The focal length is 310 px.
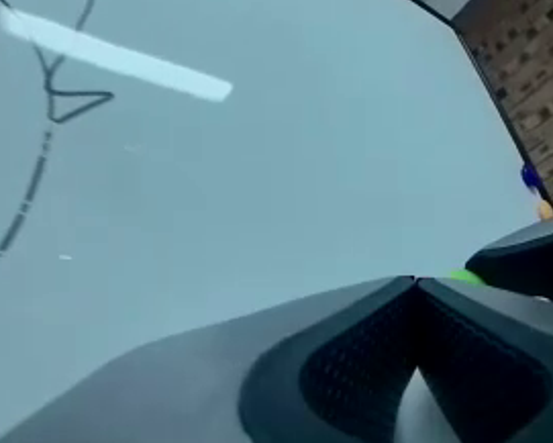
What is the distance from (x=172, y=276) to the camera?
112mm

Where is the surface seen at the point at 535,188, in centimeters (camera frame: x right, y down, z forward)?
(27.7, -2.0, 25.8)

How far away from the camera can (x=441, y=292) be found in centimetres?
9.3

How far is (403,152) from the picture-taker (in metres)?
0.18

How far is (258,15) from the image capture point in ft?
0.57

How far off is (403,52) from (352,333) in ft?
0.86

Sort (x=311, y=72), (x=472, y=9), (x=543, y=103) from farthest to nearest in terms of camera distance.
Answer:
1. (x=472, y=9)
2. (x=543, y=103)
3. (x=311, y=72)

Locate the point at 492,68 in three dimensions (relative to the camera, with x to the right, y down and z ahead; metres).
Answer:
(0.783, -0.555, 0.848)

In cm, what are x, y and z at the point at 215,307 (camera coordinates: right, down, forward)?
(-2.1, 2.9, 11.3)

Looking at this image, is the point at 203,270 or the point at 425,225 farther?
the point at 425,225

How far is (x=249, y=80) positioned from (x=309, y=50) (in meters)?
0.06

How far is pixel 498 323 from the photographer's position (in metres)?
0.06

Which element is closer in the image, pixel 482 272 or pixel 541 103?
pixel 482 272

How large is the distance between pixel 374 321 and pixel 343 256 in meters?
0.05

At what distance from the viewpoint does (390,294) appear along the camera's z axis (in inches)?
3.80

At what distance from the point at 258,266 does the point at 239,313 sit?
0.060 ft

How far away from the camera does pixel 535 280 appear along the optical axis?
109 mm

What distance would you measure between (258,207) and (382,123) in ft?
0.35

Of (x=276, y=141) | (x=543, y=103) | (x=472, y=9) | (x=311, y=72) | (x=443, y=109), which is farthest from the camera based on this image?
(x=472, y=9)

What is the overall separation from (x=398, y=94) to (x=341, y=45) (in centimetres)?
5.9

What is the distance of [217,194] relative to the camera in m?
0.13

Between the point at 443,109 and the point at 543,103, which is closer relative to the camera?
the point at 443,109

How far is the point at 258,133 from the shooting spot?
144mm
